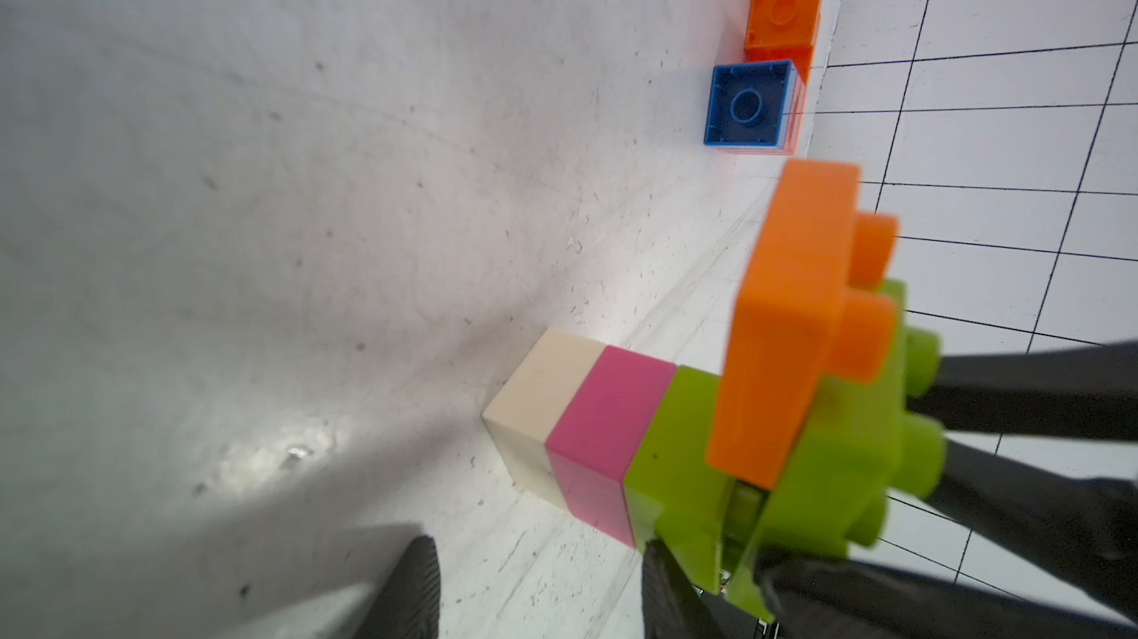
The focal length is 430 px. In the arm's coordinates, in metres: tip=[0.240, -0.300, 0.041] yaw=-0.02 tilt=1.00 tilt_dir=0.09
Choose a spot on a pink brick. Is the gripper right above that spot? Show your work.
Pink brick: at (595, 440)
Spot straight below the gripper: (465, 512)
Gap right in the picture ≈ 0.012 m
Gap up in the picture ≈ 0.024 m
Picture right, in the arm's axes = (cos(yaw), sin(yaw)) = (cos(-0.02), sin(-0.02)) = (1.000, -0.020)
Picture up, in the arm's axes = (-sin(yaw), cos(yaw)) = (0.020, 1.000)
Move = gap right × picture right + gap up × picture up = 0.012 × (1.000, -0.020) + 0.024 × (0.020, 1.000) = (0.012, 0.024) m
New position = tip + move = (0.240, -0.300) + (0.012, 0.024) = (0.252, -0.276) m
Distance to move = √(0.012² + 0.024²) = 0.027 m
Lined up (within 0.02 m)? 0.027 ≥ 0.02, so no
